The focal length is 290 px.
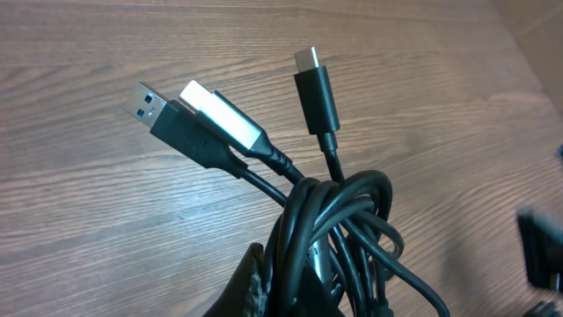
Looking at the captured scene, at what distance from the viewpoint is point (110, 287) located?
0.887 ft

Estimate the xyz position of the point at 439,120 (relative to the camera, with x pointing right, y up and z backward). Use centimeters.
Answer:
(29.2, 7.2, -52.9)

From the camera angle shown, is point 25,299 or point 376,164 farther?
point 376,164

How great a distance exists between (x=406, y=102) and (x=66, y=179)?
51.2 cm

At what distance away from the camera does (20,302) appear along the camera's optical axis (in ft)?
0.805

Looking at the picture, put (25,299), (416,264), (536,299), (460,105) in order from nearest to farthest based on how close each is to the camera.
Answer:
(25,299) → (416,264) → (536,299) → (460,105)

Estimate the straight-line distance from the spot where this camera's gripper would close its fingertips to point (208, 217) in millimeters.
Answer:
246

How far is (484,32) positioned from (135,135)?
0.829 meters

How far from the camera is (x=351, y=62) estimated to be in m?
0.495

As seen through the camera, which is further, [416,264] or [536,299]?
[536,299]

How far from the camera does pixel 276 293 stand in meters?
0.076

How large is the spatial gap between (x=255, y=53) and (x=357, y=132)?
0.197 meters

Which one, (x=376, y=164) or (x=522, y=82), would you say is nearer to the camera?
(x=376, y=164)

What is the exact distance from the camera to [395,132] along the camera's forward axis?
476mm

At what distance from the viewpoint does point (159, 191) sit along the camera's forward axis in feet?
1.033

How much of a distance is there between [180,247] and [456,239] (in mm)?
411

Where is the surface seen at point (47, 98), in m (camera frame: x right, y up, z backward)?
(-0.254, 0.066, -0.306)

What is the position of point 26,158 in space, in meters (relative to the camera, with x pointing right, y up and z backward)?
(-0.254, 0.000, -0.281)

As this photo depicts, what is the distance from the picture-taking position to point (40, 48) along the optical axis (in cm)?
32.0

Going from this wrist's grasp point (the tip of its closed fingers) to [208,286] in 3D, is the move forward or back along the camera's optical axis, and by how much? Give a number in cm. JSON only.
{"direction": "forward", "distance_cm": 20.5}

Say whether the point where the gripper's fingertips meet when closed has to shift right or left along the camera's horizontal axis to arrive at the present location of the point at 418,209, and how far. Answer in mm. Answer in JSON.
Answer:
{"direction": "right", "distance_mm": 210}

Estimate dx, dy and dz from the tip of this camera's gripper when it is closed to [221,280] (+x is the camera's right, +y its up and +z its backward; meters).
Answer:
(-0.065, -0.097, -0.212)

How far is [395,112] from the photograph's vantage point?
49.3 cm

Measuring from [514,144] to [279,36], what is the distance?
533 mm

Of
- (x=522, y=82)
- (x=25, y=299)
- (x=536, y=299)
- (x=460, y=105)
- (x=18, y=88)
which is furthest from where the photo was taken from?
(x=522, y=82)

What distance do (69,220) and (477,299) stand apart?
0.541 m

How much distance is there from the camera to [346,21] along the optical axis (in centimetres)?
52.9
